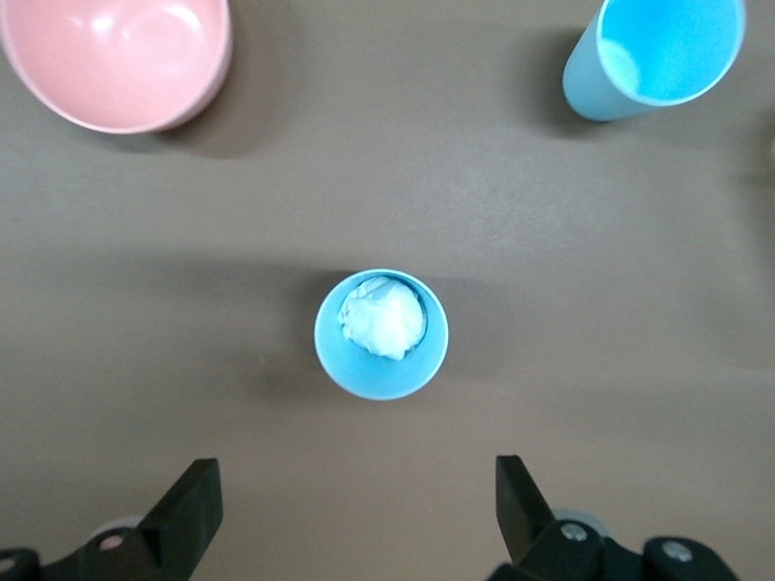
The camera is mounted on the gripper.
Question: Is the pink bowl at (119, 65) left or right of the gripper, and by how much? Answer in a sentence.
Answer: The side-to-side move that centers the gripper on the pink bowl at (119, 65) is 17cm left.

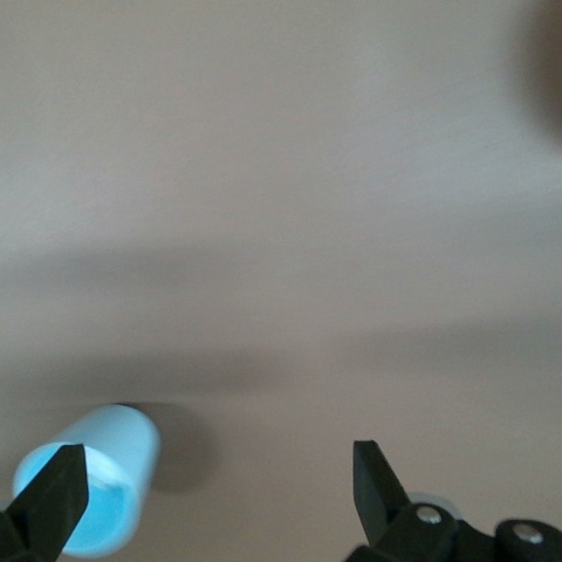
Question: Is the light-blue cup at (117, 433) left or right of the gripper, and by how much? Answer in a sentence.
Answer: The side-to-side move that centers the gripper on the light-blue cup at (117, 433) is 8cm left.

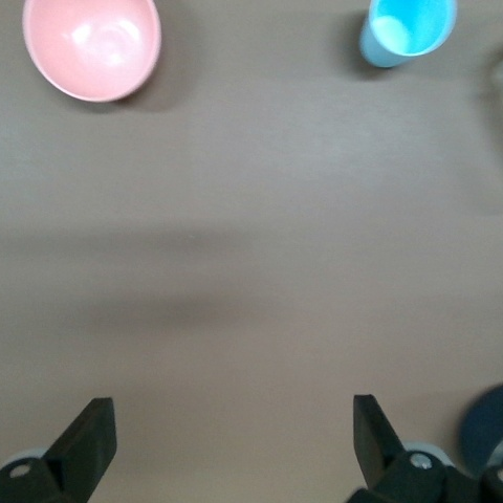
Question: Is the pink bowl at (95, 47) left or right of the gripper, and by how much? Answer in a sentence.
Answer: The side-to-side move that centers the gripper on the pink bowl at (95, 47) is 17cm left.

